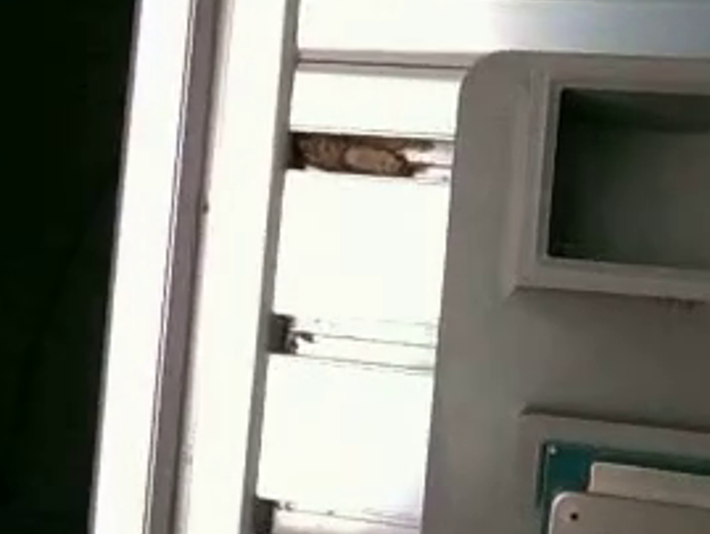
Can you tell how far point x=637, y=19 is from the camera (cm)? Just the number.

20.9

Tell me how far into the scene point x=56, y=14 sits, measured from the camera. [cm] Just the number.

100.2

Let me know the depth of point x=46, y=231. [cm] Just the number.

99.5

